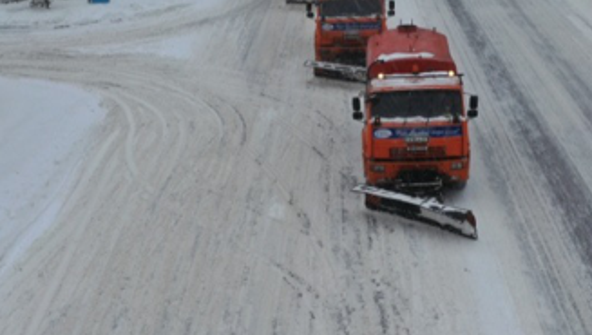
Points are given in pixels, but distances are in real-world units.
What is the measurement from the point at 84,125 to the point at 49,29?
10.2 metres

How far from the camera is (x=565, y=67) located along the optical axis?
81.1ft

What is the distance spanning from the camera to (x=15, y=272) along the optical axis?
49.3ft

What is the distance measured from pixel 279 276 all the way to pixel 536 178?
18.7ft

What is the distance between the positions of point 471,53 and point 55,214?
13.0 metres

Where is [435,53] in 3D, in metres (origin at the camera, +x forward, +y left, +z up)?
(18.20, -2.52, 2.06)

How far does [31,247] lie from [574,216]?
27.7ft

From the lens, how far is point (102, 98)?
76.9 ft

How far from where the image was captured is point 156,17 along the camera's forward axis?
3177 centimetres

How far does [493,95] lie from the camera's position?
74.4 ft

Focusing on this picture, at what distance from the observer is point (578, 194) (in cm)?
1703

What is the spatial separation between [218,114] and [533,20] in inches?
480

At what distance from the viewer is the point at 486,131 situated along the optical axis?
2030 cm

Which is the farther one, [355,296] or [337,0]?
[337,0]

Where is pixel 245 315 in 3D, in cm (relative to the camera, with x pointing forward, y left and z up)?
(1345, 64, -190)

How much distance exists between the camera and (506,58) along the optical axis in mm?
25713

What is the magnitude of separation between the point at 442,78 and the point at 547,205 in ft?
8.91

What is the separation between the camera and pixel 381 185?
54.7ft

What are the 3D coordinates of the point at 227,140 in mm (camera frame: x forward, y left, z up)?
(20386, 1349, 551)
